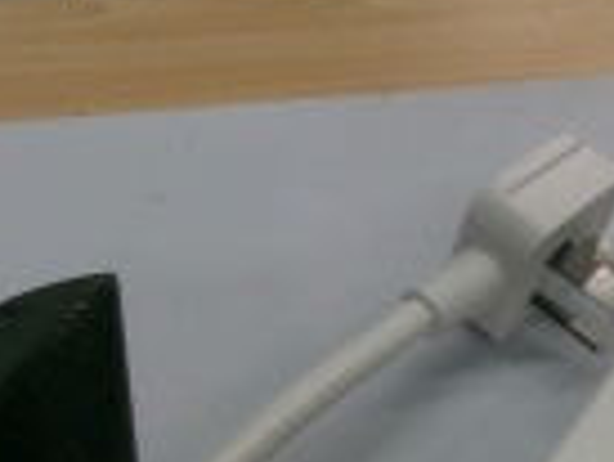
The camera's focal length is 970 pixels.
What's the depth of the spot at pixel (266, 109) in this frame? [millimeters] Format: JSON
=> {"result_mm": 260}
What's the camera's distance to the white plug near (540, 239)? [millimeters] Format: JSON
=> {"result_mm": 178}
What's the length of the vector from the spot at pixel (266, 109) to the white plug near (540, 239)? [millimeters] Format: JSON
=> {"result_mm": 103}
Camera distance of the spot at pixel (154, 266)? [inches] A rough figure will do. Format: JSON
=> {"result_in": 9}
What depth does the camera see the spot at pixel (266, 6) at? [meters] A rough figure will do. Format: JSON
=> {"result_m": 0.34}
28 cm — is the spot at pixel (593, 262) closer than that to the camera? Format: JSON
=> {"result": true}
